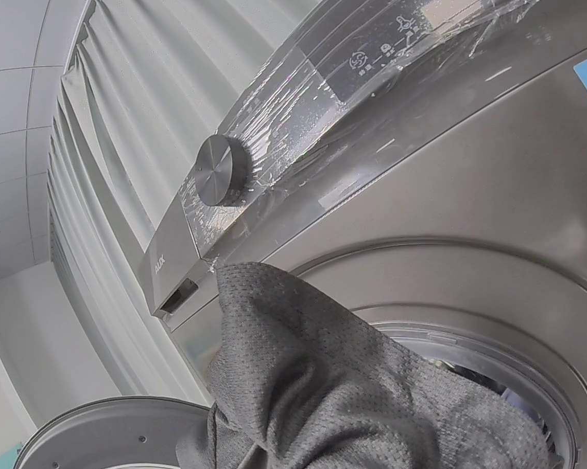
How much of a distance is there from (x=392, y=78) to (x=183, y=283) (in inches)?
11.15

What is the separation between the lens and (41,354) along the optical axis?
2369mm

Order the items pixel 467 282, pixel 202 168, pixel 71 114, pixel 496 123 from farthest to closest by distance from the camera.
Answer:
pixel 71 114 > pixel 202 168 > pixel 467 282 > pixel 496 123

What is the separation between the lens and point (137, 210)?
1291mm

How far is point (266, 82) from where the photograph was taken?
0.192 metres

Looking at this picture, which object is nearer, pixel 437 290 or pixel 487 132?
pixel 487 132

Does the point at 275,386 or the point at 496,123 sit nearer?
the point at 275,386

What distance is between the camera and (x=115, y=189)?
1274mm

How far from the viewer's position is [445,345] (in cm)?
15.8

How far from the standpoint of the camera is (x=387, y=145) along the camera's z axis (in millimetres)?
152

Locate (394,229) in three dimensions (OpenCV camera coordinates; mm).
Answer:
(62, -5, 162)

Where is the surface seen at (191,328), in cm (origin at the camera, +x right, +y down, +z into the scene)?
(-14.1, 12.5, 33.6)

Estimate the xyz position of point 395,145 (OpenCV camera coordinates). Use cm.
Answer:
(5.7, -5.3, 14.9)

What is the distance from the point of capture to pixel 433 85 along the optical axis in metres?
0.130

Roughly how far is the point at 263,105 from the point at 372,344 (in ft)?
0.598

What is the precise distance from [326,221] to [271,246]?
5.5 centimetres

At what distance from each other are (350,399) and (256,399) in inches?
1.02

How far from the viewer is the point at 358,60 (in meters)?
0.145

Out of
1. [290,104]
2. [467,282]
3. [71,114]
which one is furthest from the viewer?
[71,114]

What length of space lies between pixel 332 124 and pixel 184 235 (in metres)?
0.198

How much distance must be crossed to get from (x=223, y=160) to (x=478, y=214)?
0.177 metres

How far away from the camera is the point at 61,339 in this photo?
2.624 meters

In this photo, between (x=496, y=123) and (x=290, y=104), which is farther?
(x=290, y=104)
